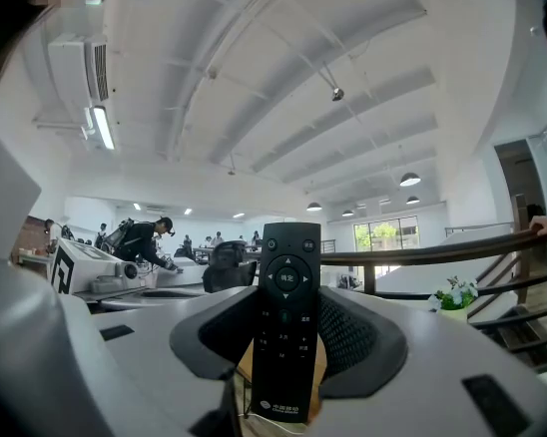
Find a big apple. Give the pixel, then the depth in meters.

I'd need a view that shows the big apple, and this one doesn't.

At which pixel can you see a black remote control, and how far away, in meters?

286,329, 0.09 metres

